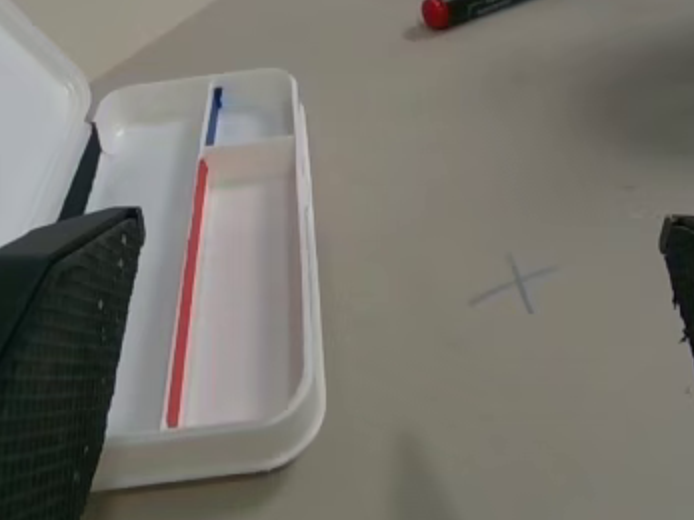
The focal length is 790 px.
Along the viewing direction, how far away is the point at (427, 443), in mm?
198 millimetres
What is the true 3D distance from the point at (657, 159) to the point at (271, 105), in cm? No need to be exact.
15 centimetres
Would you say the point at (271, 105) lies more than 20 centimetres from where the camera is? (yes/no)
yes
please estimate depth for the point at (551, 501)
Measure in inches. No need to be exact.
7 inches
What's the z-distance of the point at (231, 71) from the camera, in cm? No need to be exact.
35 centimetres
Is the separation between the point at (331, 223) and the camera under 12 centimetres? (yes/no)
no
